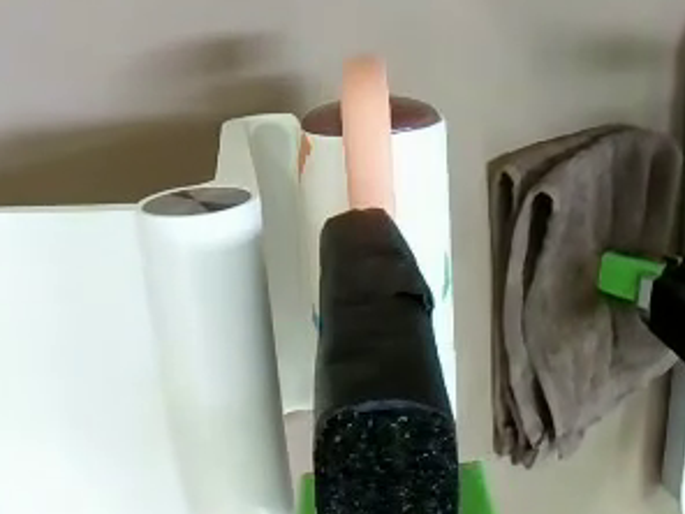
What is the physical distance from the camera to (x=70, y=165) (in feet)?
0.769

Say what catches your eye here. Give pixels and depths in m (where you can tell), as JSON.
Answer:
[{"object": "roller", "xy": [417, 209]}, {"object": "white stand", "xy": [33, 383], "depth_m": 0.199}, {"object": "handle", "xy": [369, 126]}]

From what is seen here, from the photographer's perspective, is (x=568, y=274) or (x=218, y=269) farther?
(x=568, y=274)

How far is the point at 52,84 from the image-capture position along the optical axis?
8.87 inches

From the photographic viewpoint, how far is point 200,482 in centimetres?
17.8

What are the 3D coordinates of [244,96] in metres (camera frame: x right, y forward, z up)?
(-0.032, 0.269, 0.053)

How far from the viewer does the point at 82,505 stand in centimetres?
21.0

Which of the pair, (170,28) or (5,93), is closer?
(5,93)

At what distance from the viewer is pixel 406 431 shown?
0.342 feet

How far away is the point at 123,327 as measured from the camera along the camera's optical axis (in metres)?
0.188

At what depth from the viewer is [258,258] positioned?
6.58 inches

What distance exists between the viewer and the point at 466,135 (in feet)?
1.139

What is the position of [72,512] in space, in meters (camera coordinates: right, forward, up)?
(-0.074, 0.212, -0.068)

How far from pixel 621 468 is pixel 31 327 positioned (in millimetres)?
428

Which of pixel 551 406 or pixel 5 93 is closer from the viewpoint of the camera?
pixel 5 93

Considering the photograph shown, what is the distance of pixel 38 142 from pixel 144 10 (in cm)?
5.1

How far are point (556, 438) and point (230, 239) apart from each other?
31.3 centimetres

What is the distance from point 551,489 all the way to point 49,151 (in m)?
0.347
